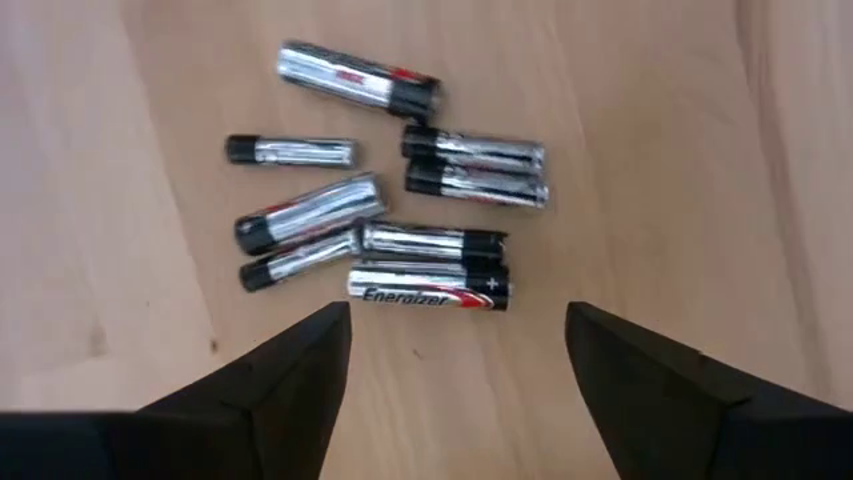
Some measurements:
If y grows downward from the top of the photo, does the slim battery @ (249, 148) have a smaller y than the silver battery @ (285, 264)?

Yes

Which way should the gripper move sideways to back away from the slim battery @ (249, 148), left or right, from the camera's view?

Right

